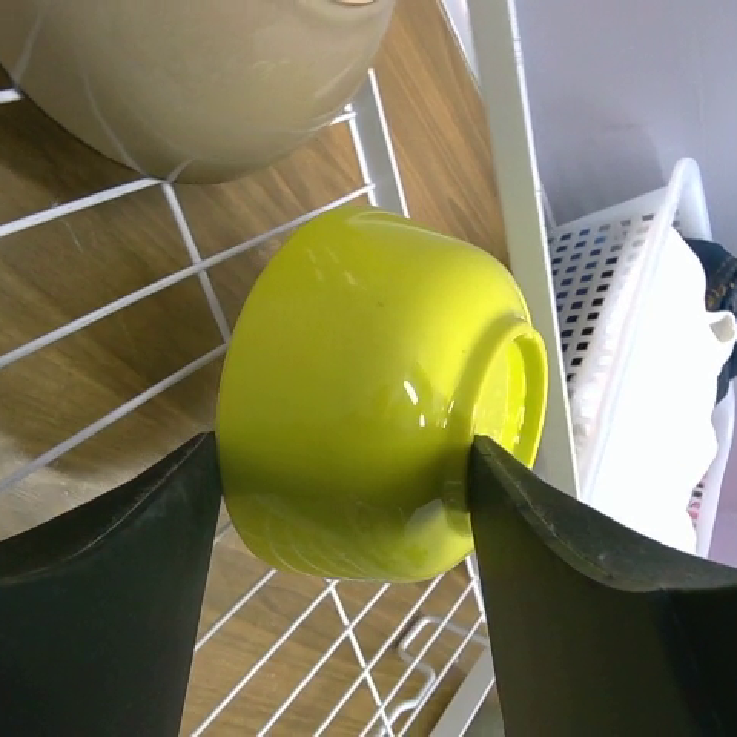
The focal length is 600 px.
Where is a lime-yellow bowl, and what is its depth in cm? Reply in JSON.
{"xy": [386, 344], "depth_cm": 13.0}
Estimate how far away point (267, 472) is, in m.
0.135
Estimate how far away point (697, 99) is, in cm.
34.7
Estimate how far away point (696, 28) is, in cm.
31.4
